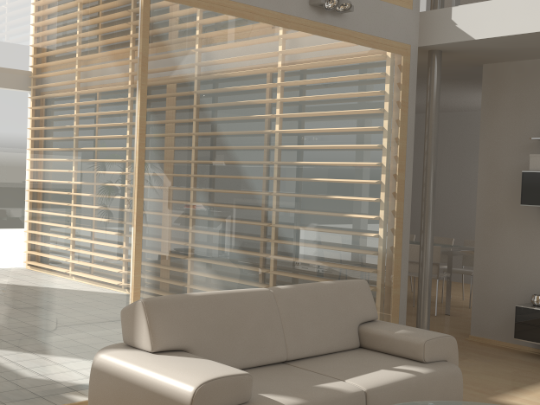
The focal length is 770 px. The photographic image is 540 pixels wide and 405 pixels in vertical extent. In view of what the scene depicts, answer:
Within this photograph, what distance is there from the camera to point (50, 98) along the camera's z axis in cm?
446

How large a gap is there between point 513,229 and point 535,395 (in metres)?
2.05

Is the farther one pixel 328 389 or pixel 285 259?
pixel 285 259

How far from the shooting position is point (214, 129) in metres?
5.21

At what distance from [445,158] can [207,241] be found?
783 centimetres

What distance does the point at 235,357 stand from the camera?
4.20 meters

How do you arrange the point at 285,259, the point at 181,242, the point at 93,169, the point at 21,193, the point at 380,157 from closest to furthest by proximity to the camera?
the point at 21,193 < the point at 93,169 < the point at 181,242 < the point at 285,259 < the point at 380,157

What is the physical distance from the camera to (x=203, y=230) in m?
5.20

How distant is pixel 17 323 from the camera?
14.4ft

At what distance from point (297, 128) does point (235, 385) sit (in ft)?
8.53

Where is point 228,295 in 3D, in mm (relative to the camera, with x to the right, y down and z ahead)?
(-231, 524, 4333)

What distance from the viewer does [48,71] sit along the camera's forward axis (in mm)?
4439

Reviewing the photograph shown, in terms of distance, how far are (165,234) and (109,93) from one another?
0.96m

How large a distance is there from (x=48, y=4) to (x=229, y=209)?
5.86 ft

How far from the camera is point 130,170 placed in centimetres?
482

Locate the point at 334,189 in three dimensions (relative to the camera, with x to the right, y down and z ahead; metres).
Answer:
(0.51, -0.10, 6.03)

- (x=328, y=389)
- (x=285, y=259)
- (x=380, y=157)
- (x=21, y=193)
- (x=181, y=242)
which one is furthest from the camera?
(x=380, y=157)

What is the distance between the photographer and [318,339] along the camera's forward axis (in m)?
4.64

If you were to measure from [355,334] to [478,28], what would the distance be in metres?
2.86

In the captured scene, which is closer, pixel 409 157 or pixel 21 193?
pixel 21 193

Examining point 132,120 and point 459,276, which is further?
point 459,276

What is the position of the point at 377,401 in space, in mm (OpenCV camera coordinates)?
(571, 1057, 4044)

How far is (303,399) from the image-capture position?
12.3 feet
